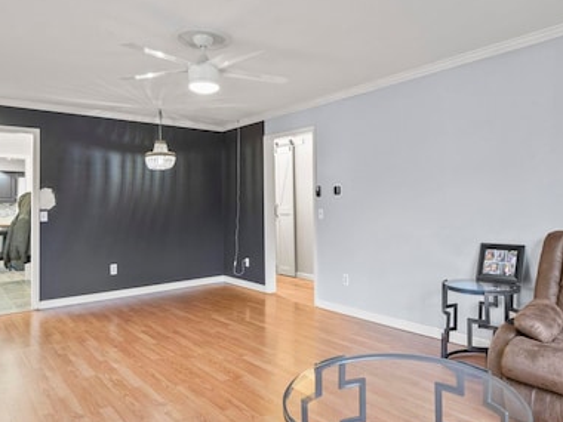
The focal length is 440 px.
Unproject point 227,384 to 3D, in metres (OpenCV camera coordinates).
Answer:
(-0.35, 1.17, 3.04)

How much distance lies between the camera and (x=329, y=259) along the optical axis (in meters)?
5.00

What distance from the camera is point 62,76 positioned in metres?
4.27

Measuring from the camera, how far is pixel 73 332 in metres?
4.42

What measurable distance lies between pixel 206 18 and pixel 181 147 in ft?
12.2

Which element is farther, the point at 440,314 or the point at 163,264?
the point at 163,264

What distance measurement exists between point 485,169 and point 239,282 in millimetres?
4057

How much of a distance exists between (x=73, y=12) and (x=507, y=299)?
3.50m

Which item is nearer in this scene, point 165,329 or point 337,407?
point 337,407

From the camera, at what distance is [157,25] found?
3036mm

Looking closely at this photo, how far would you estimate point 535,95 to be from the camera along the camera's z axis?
10.3ft

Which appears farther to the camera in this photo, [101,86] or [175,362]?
[101,86]

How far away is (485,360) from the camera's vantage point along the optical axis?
3331 mm

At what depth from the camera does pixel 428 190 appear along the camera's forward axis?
3903 millimetres

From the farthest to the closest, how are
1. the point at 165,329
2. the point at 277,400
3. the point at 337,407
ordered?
the point at 165,329
the point at 277,400
the point at 337,407

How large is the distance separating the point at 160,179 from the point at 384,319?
12.0 feet

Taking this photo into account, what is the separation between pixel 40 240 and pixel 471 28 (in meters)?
5.02

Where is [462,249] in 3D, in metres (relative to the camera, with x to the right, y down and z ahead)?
(1.54, 0.33, 3.63)

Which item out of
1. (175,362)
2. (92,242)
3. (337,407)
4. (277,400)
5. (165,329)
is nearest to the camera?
(337,407)

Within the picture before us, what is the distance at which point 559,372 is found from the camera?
2059 mm

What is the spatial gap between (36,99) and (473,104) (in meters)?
4.64

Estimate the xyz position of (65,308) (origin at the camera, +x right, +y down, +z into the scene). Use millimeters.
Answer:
(-2485, 1139, 5420)

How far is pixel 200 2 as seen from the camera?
8.82ft
